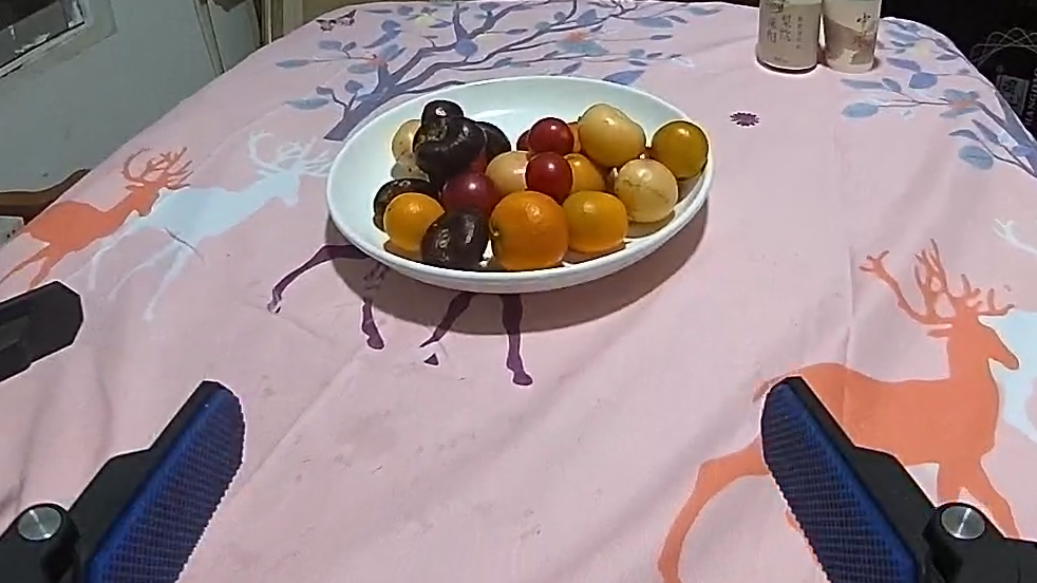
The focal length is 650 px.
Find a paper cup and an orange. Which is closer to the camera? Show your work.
Paper cup: at (849, 5), depth ≈ 55.5 cm
Orange: at (527, 224), depth ≈ 34.6 cm
Compare the depths: 34.6 < 55.5
Closer: orange
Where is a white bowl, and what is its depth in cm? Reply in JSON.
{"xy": [521, 100], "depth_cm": 53.3}
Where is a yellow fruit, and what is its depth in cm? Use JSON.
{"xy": [679, 148], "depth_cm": 39.5}
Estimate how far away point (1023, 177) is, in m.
0.39
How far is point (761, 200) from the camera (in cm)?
42.2
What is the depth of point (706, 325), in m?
0.33
